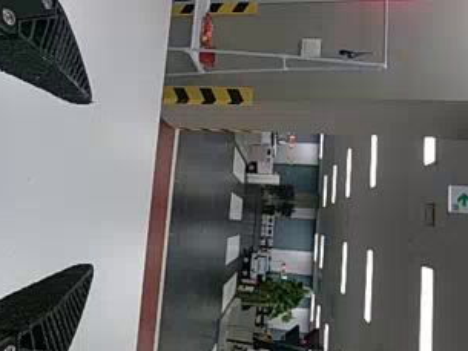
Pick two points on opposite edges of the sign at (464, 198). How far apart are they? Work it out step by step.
Physical size ≈ 23.1 cm
Opposite edges: (464, 186), (464, 213)
Apparent size = 213 − 186 = 27 px
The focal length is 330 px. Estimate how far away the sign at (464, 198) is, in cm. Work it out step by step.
Depth = focal length × physical size / apparent size = 330 × 23.1 / 27 = 282.3 cm
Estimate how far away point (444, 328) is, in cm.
327.1
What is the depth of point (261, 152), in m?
9.06
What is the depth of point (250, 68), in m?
2.25
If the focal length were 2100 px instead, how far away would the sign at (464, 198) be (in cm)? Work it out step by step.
Depth = focal length × physical size / apparent size = 2100 × 23.1 / 27 = 1796.7 cm
